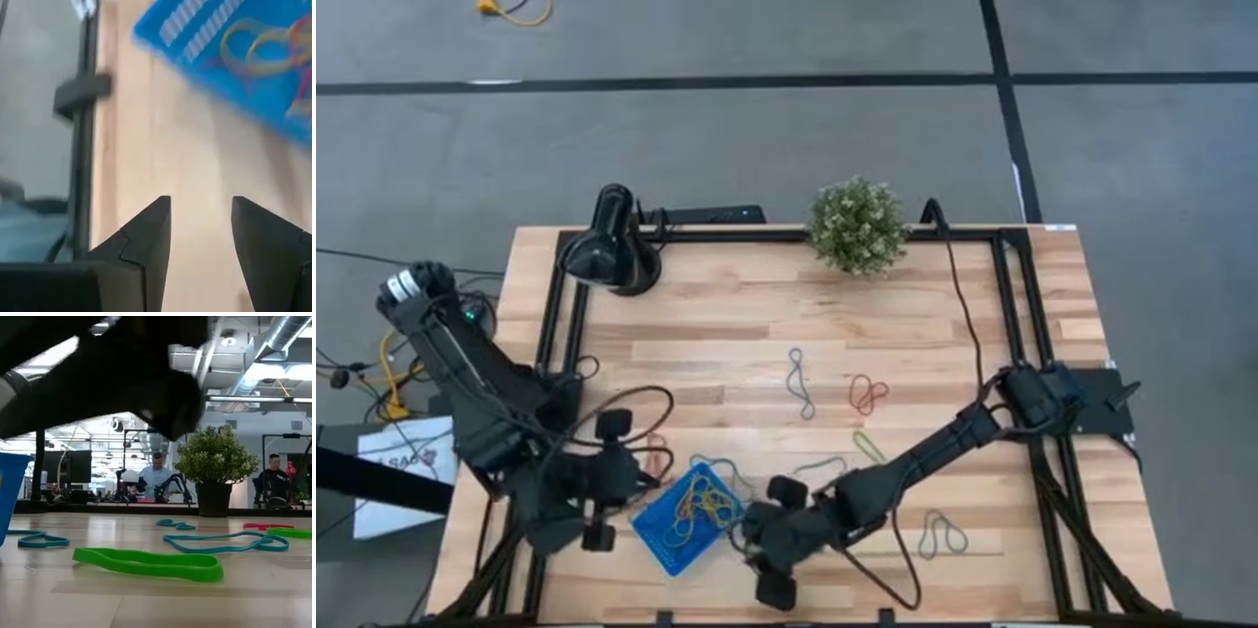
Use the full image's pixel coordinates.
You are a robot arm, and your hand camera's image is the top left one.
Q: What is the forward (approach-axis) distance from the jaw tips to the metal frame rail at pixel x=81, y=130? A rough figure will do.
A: 13cm
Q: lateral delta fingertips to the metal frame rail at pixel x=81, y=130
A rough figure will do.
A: Left: 9cm
